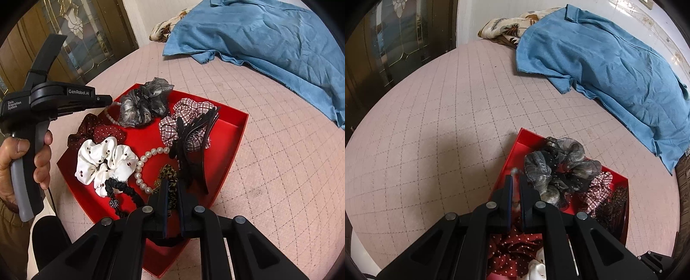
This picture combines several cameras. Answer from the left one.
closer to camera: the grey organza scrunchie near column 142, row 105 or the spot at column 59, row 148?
the grey organza scrunchie near column 142, row 105

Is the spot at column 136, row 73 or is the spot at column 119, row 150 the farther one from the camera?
the spot at column 136, row 73

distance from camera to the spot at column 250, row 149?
17.4 centimeters

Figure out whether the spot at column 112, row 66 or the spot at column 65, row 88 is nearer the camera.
the spot at column 65, row 88

